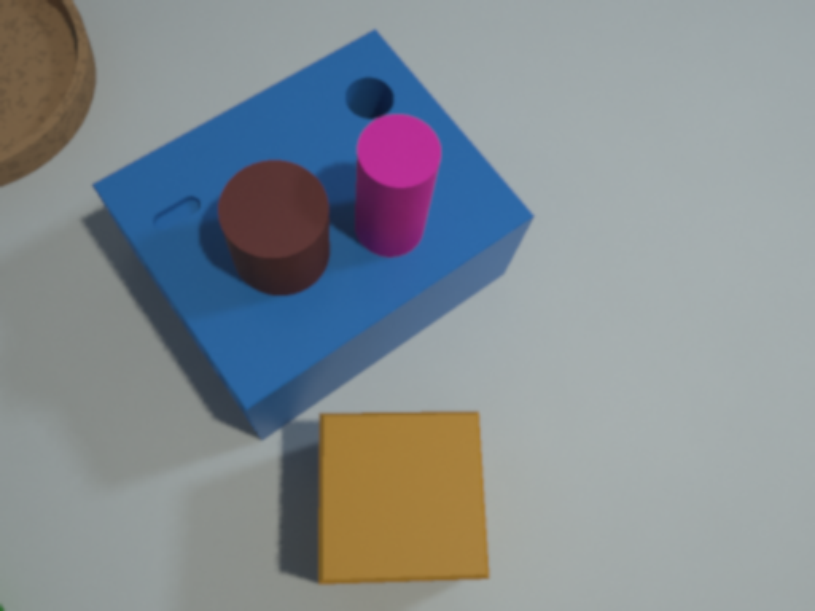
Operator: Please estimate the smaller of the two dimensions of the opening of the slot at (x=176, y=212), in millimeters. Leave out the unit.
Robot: 7
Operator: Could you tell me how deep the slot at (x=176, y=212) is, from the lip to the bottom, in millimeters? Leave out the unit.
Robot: 3
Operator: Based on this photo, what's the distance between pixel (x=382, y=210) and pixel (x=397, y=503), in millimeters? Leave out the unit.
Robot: 86
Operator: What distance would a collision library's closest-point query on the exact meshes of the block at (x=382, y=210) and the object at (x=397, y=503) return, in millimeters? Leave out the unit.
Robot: 13
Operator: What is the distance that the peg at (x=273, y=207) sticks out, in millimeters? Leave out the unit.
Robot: 30
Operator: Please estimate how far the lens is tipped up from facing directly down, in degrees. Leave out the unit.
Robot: 20
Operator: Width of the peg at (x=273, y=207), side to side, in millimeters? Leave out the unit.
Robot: 31
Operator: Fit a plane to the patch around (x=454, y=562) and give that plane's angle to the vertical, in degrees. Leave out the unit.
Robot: 90
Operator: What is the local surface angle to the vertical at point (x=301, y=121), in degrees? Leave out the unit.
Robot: 90
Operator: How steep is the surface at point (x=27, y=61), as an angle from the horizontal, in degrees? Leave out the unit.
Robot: 0
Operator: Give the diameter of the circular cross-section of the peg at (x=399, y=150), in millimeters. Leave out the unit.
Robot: 23
